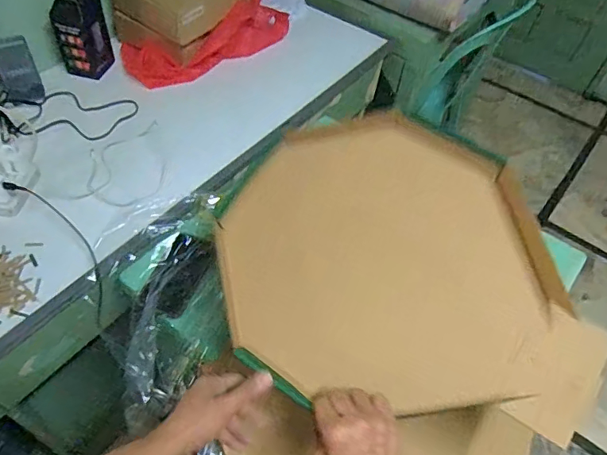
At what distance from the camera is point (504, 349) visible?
1.864 feet

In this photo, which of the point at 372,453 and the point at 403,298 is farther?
the point at 403,298

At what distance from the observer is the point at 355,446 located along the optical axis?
436 millimetres

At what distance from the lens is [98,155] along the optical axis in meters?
0.95

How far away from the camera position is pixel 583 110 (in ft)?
7.99

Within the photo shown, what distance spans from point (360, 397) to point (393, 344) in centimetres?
13.7

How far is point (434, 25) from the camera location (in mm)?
1266

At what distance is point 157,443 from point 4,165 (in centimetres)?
66.5

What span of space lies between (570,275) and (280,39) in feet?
2.82

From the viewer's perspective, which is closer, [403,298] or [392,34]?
[403,298]

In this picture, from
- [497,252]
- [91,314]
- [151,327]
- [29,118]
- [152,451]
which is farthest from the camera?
[29,118]

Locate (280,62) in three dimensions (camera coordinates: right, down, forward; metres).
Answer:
(-0.062, -0.429, 1.237)

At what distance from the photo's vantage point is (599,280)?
171.9 centimetres

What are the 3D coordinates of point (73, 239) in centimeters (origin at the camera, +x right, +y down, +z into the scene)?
(-40.0, 2.1, 78.9)

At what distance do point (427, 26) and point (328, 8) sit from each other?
282 mm

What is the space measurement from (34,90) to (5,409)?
0.68m

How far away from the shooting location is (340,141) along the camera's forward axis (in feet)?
2.04

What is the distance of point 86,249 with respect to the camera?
2.520 ft

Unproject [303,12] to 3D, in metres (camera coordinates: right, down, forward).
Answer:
(-0.004, -0.572, 1.272)

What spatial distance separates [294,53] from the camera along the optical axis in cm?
125.0

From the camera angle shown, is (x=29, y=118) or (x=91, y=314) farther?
(x=29, y=118)

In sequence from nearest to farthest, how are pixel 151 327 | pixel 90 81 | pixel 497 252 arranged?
pixel 497 252 → pixel 151 327 → pixel 90 81

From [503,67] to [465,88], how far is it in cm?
96.7
